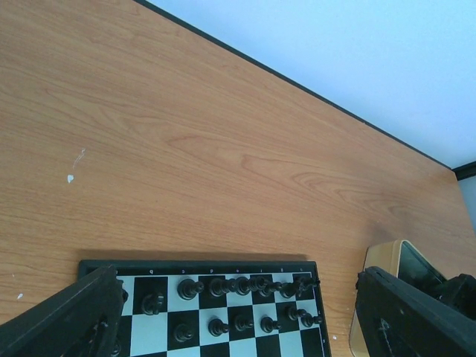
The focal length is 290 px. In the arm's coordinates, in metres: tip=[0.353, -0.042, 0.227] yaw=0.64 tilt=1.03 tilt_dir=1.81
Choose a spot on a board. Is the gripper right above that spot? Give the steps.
Board: at (144, 335)
Where the gripper would land: (112, 312)
Gap right in the image ≈ 0.028 m
Gap up in the image ≈ -0.018 m
Image right, in the arm's axes = (cos(yaw), sin(yaw)) = (cos(0.64), sin(0.64)) = (0.802, 0.597)
Image up, in the arm's axes = (-sin(yaw), cos(yaw)) = (-0.597, 0.802)
Move = gap right * image right + gap up * image up = 0.028 * (0.802, 0.597) + (-0.018) * (-0.597, 0.802) = (0.033, 0.002) m
Goal = tip + move = (0.353, -0.042) + (0.033, 0.002) = (0.386, -0.040) m
Distance to move = sqrt(0.033^2 + 0.002^2) = 0.033 m
Lined up (within 0.02 m)? 0.033 >= 0.02, so no
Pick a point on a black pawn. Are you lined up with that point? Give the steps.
Black pawn: at (217, 327)
Where the gripper would land: (112, 312)
Gap right in the image ≈ 0.095 m
Gap up in the image ≈ -0.012 m
Image right, in the arm's axes = (cos(yaw), sin(yaw)) = (cos(0.64), sin(0.64)) = (0.802, 0.597)
Image up, in the arm's axes = (-sin(yaw), cos(yaw)) = (-0.597, 0.802)
Move = gap right * image right + gap up * image up = 0.095 * (0.802, 0.597) + (-0.012) * (-0.597, 0.802) = (0.083, 0.047) m
Goal = tip + move = (0.353, -0.042) + (0.083, 0.047) = (0.436, 0.005) m
Distance to move = sqrt(0.083^2 + 0.047^2) = 0.095 m
Lined up (within 0.02 m)? 0.095 >= 0.02, so no
